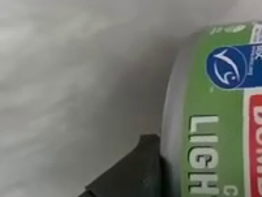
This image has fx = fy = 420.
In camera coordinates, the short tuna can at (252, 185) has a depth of 3.3 in.
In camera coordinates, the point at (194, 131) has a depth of 3.6 in.
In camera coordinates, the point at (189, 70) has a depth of 3.8 in.
